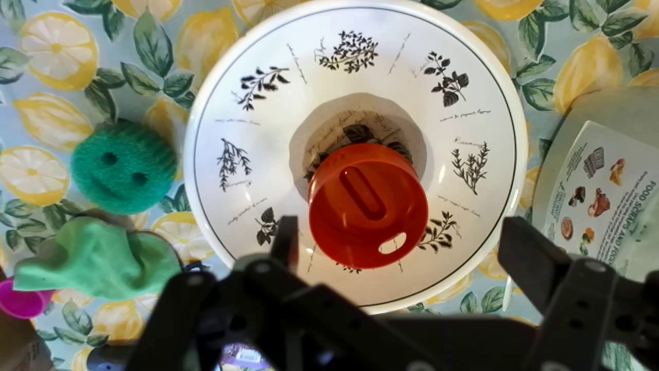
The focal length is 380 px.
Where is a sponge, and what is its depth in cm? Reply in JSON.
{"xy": [124, 167], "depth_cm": 39.3}
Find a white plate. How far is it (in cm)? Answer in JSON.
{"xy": [278, 144], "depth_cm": 41.1}
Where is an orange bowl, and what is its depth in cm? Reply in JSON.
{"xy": [368, 205], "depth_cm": 43.0}
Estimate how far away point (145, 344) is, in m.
0.085
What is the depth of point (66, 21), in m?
0.371
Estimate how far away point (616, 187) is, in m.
0.308
